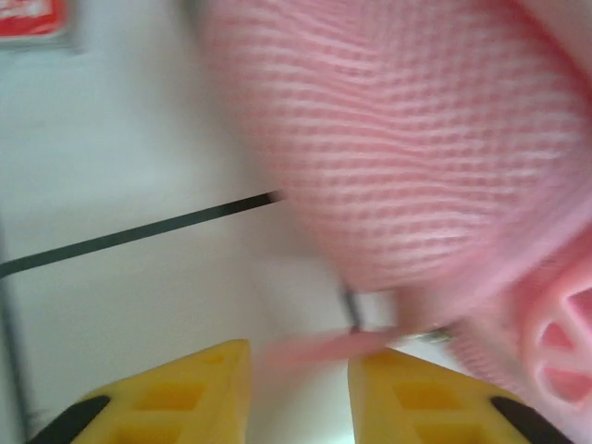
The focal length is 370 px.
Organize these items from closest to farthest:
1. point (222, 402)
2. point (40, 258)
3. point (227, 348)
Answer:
point (222, 402) < point (227, 348) < point (40, 258)

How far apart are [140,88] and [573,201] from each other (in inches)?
5.04

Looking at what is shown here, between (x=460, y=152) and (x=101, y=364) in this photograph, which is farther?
(x=101, y=364)

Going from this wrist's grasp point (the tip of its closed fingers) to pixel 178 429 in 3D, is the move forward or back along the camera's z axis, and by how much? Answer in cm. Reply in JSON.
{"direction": "back", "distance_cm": 3.6}

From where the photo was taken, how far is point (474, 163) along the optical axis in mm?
75

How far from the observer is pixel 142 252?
114mm

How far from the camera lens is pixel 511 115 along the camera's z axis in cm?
7.2

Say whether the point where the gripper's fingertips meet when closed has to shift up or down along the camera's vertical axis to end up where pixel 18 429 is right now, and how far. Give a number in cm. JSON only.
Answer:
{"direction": "down", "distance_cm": 2.1}

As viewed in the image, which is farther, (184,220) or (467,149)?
(184,220)

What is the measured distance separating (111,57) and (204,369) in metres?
0.11

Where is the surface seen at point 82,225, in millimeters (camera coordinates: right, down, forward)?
(-65, 0, 112)

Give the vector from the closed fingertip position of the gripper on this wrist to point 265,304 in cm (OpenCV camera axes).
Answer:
(-1.1, -0.8, 2.3)

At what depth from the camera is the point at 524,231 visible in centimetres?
7.3

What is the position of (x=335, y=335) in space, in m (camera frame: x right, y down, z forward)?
(0.013, 0.036, 0.119)

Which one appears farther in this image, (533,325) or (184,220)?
(184,220)

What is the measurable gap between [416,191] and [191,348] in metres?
0.08

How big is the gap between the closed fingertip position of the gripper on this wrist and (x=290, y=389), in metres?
0.03

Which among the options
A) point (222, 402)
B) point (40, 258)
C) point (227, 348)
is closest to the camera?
point (222, 402)

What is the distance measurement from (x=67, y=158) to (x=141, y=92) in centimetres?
3.3

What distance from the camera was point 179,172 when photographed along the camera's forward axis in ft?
0.40

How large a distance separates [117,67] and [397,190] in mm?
107

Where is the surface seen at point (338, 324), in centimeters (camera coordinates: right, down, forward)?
(1.4, 3.3, 12.0)

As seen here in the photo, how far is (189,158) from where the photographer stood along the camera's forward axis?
0.404ft

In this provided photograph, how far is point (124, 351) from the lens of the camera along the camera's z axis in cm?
10.7

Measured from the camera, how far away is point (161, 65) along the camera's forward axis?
129mm

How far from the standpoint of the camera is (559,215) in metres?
0.07
